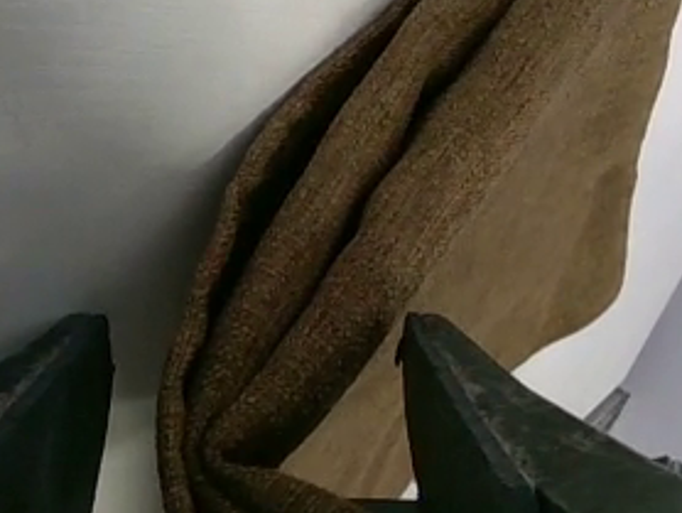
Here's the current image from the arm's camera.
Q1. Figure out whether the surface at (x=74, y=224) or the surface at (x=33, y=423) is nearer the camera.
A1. surface at (x=33, y=423)

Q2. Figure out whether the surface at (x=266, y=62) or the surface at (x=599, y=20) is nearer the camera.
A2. surface at (x=266, y=62)

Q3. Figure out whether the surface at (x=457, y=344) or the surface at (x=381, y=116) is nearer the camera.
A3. surface at (x=457, y=344)

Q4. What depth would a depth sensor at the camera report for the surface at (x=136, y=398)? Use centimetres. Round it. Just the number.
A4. 17

